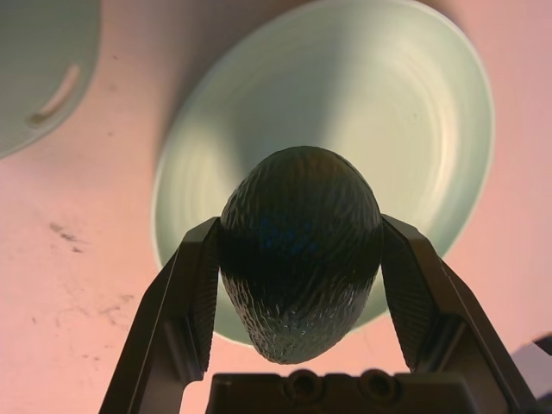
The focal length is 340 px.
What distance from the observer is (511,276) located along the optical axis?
32.0 cm

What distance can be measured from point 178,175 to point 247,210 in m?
0.07

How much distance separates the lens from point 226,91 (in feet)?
0.49

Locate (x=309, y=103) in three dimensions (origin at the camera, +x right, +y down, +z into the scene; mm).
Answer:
(19, -50, 165)

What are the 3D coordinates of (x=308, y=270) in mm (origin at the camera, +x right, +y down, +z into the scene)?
(11, 19, 101)

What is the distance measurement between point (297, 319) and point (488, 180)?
0.682 feet

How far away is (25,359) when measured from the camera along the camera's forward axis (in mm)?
191

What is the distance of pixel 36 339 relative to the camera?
0.19 metres

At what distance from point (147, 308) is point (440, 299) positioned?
0.235 feet

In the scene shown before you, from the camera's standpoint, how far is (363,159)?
197 millimetres

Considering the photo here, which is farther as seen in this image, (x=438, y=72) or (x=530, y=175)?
(x=530, y=175)

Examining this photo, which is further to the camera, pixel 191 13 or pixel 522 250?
pixel 522 250

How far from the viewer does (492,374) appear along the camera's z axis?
0.07m

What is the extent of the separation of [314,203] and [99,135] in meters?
0.11

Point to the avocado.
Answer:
[299, 250]

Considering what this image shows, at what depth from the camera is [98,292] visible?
0.622ft

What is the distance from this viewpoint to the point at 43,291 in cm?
17.6

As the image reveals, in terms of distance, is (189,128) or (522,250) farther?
(522,250)

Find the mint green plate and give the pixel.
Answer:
[430, 112]
